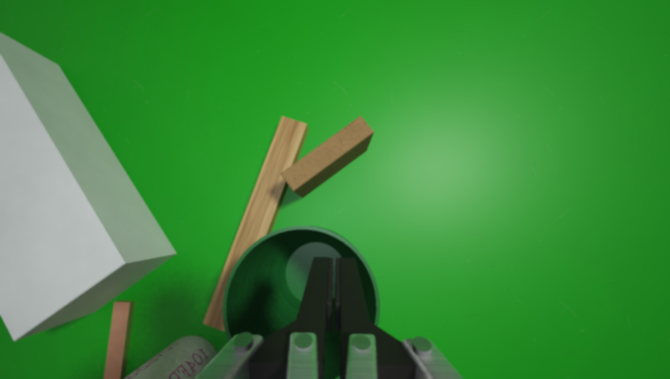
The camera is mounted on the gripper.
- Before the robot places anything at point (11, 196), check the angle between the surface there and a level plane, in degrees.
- 0°
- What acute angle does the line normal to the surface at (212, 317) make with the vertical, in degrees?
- 0°
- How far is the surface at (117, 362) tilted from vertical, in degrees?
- 90°
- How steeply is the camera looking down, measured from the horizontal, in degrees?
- 82°
